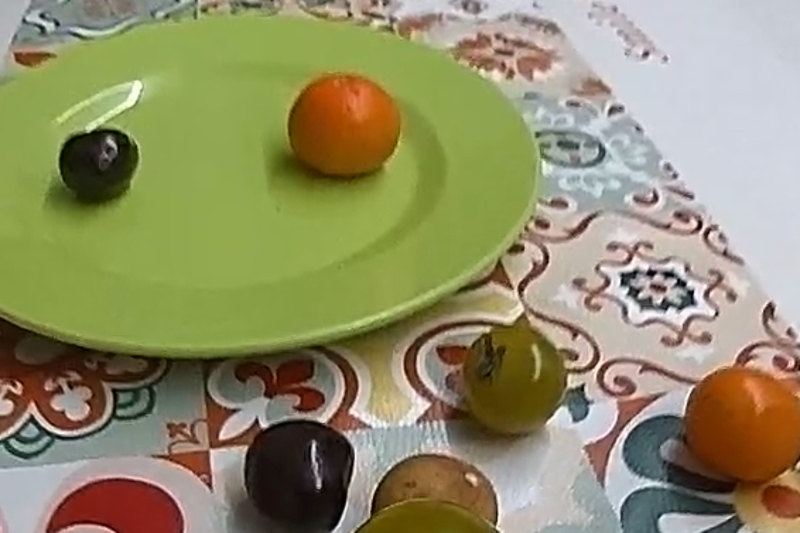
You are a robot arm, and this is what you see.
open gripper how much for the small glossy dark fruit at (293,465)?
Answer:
2.5 cm
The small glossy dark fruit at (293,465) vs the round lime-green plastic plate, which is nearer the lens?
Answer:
The small glossy dark fruit
